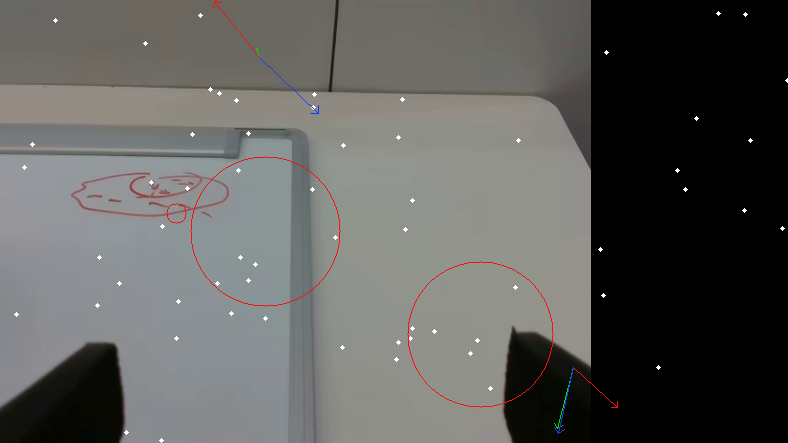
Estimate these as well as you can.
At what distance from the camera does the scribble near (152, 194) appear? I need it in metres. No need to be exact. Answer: 0.49 m
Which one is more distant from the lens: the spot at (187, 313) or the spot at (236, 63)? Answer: the spot at (236, 63)
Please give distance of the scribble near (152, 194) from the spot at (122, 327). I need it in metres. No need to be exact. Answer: 0.16 m
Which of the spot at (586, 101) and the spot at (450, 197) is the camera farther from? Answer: the spot at (586, 101)
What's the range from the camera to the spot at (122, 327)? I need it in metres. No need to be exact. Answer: 0.38 m
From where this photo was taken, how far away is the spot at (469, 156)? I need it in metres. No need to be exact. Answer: 0.55 m
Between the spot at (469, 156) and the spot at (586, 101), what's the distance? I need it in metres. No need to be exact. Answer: 0.24 m
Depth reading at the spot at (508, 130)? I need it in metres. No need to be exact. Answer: 0.59 m
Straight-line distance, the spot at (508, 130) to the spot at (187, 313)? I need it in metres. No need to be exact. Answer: 0.45 m
